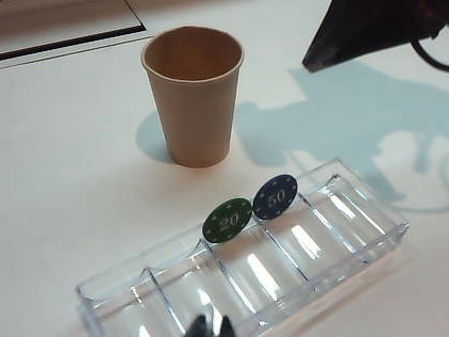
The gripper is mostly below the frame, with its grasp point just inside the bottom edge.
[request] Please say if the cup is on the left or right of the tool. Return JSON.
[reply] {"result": "left"}
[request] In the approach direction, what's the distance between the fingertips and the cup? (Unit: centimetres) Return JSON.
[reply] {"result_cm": 30.4}
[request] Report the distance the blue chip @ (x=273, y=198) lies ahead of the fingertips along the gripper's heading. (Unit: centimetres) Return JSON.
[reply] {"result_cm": 21.0}
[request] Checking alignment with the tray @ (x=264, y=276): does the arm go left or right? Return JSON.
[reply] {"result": "right"}
